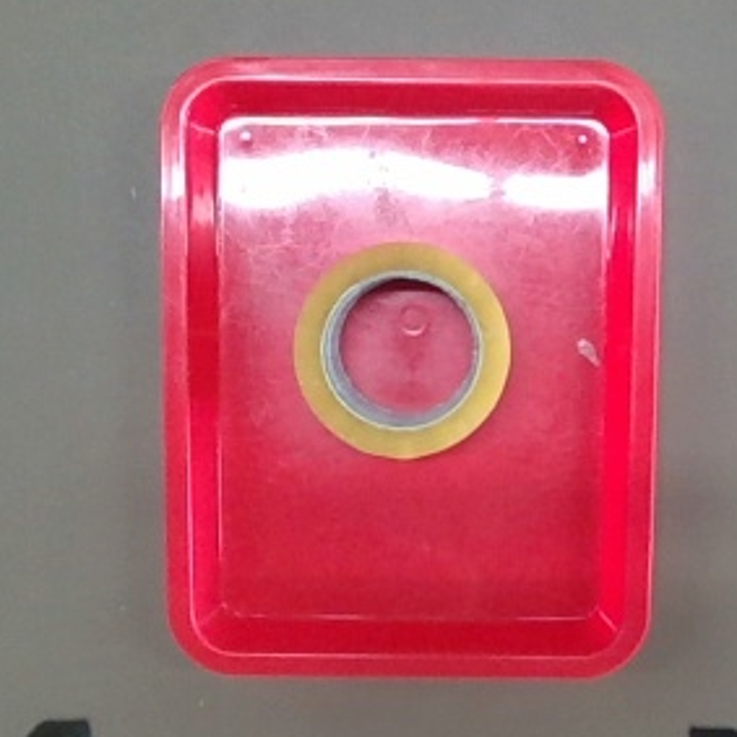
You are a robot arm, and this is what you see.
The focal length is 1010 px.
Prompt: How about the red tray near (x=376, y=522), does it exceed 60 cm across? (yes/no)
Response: No.

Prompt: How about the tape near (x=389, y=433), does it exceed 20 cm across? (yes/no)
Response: No.

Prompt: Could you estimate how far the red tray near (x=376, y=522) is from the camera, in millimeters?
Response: From where the picture was taken, the red tray near (x=376, y=522) is about 575 mm away.

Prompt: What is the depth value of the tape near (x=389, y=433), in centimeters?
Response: The depth of the tape near (x=389, y=433) is 52.4 cm.

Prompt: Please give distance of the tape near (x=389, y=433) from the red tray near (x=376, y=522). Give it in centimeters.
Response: The red tray near (x=376, y=522) lies at a distance from the tape near (x=389, y=433) of about 7.5 cm.

